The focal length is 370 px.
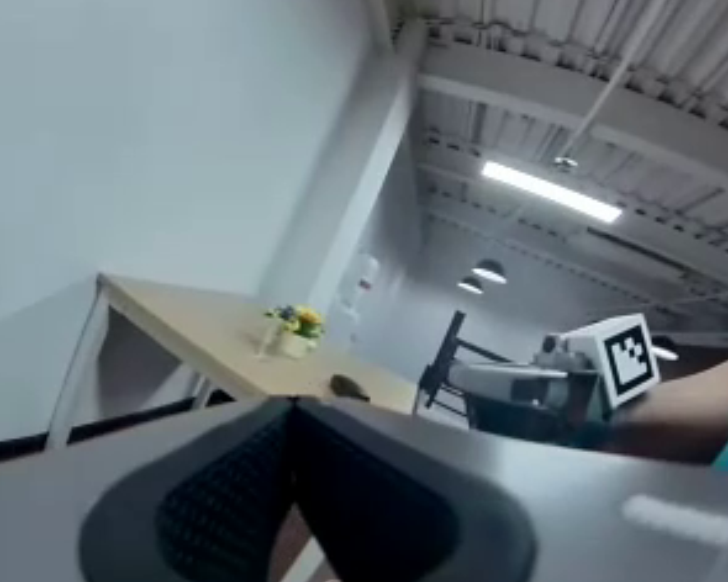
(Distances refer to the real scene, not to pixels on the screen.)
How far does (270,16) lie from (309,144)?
0.739m

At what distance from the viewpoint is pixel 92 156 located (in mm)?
741

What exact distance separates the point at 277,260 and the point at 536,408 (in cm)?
181.7

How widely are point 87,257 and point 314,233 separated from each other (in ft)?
4.229

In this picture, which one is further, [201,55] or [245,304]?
[245,304]

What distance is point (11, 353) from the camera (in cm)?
73.8

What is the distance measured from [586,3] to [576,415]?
2.214 m

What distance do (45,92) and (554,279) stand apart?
5378 mm

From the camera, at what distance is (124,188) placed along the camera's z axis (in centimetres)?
88.6

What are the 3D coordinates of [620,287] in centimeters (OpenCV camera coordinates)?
(309.6, 5.0, 430.6)

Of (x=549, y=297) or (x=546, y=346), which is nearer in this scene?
(x=546, y=346)

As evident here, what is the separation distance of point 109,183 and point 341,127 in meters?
1.496

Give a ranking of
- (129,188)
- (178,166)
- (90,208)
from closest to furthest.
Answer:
(90,208), (129,188), (178,166)

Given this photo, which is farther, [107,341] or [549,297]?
[549,297]

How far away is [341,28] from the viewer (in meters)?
1.574

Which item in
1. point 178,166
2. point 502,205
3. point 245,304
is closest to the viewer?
point 178,166

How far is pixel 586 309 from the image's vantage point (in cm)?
483.1

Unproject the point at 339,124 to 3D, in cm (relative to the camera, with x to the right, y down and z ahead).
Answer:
(-11.7, -95.6, 201.3)

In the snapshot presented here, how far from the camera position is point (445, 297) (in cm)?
503.8

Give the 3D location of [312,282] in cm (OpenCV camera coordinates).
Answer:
(-27.7, -4.3, 202.3)

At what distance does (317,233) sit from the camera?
2.028 metres

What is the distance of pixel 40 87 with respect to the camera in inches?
20.82

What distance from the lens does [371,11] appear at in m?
1.697
